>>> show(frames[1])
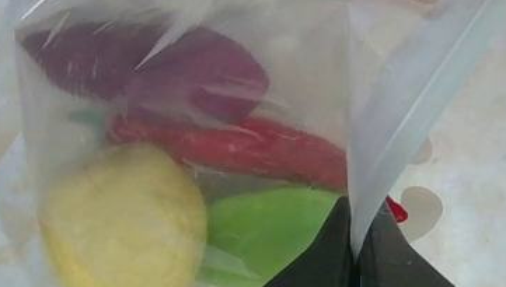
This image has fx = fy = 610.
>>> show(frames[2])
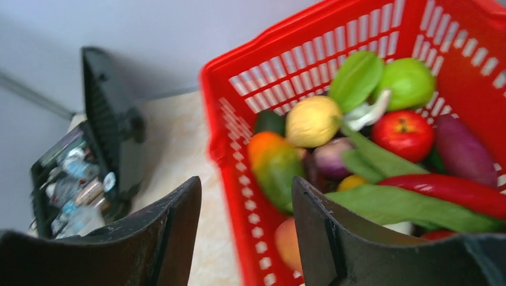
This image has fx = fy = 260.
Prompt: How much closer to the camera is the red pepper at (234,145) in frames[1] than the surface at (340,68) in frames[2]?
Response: 5.4 cm

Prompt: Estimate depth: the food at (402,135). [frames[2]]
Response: 33.5 cm

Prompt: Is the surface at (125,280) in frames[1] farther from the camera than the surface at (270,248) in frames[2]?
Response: Yes

